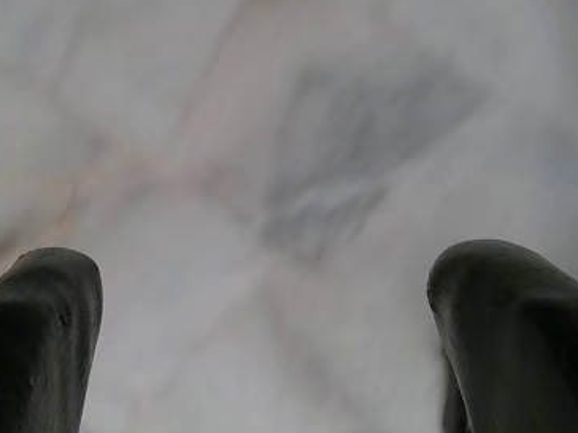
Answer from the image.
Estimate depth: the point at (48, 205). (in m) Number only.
0.737
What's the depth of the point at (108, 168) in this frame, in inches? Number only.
28.2
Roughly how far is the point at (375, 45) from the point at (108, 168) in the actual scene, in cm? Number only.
31.8
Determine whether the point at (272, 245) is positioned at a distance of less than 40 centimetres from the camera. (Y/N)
N
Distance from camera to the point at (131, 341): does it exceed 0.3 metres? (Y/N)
Y
